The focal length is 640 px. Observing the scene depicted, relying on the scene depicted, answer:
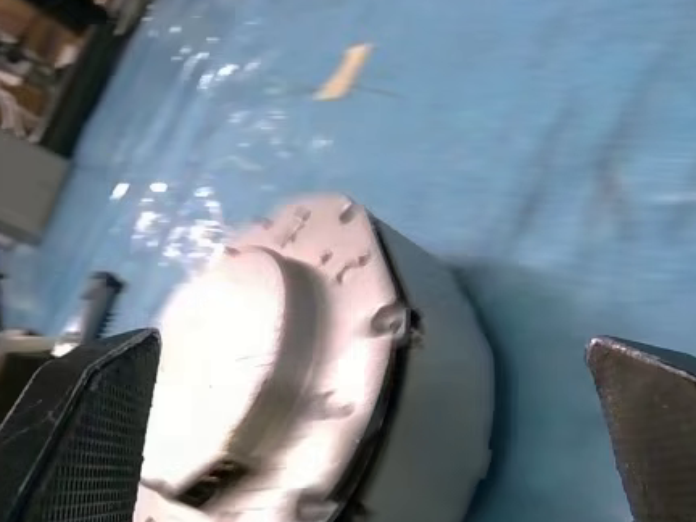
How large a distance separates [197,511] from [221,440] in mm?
18

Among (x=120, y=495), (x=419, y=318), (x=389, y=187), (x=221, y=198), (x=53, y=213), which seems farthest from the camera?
(x=53, y=213)

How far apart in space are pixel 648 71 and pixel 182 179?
0.953 ft

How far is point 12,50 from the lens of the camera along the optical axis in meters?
1.00

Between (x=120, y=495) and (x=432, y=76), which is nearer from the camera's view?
(x=120, y=495)

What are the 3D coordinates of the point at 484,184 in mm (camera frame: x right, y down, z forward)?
(36, -20, 169)

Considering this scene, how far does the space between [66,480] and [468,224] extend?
0.12 m

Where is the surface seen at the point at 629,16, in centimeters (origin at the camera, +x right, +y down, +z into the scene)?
(6.6, -5.7, 15.4)

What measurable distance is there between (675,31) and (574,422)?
8.7 centimetres

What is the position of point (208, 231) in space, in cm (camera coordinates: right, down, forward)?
(-6.8, -1.4, 31.0)

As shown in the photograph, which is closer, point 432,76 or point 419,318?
point 419,318

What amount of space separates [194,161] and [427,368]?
0.29 metres

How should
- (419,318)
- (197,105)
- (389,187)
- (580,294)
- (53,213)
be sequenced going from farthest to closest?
(53,213) → (197,105) → (389,187) → (580,294) → (419,318)

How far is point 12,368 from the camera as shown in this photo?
0.692 feet

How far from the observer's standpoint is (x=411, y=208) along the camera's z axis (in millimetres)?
189

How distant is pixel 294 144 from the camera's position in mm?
274

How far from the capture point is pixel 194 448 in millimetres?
119

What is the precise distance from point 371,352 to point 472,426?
30 millimetres

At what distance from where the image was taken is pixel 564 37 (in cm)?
16.9

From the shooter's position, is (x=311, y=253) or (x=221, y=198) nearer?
(x=311, y=253)

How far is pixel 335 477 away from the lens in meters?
0.10

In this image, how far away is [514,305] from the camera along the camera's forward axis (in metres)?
0.14

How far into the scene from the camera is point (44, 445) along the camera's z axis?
0.208 ft
